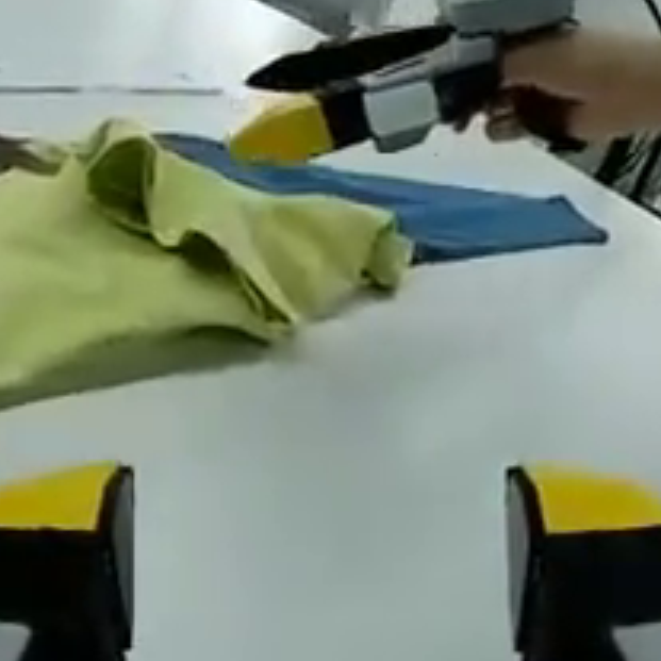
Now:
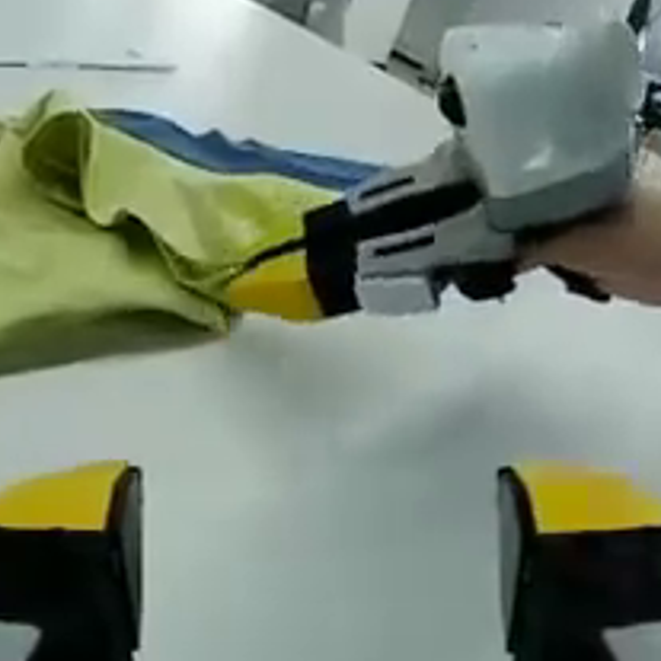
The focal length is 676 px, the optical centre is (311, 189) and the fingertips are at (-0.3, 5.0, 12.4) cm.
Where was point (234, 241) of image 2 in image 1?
[296, 260]
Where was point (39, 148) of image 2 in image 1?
[103, 173]
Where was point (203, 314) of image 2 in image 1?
[266, 331]
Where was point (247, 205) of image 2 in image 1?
[307, 226]
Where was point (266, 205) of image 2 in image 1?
[326, 227]
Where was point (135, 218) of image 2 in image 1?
[205, 239]
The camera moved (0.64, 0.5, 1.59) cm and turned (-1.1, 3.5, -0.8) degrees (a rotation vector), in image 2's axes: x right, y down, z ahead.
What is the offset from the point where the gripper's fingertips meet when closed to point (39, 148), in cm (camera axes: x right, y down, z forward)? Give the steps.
Match in image 1: (103, 173)
Lens distortion: too large to triangulate
Estimated depth ≈ 33.6 cm
Right of the camera ≈ -14.4 cm
Down from the camera ≈ -2.2 cm
Offset = (right, down, depth) − fingertips = (-14.4, -2.2, 33.6) − (-0.3, 5.0, 12.4) = (-14.1, -7.2, 21.2) cm
Would the fingertips close on that exact spot? no
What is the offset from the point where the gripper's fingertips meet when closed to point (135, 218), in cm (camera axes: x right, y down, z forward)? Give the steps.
Match in image 1: (205, 239)
Lens distortion: too large to triangulate
Estimated depth ≈ 34.2 cm
Right of the camera ≈ -9.1 cm
Down from the camera ≈ 1.5 cm
Offset = (right, down, depth) − fingertips = (-9.1, 1.5, 34.2) − (-0.3, 5.0, 12.4) = (-8.8, -3.5, 21.8) cm
Would the fingertips close on that exact spot? no
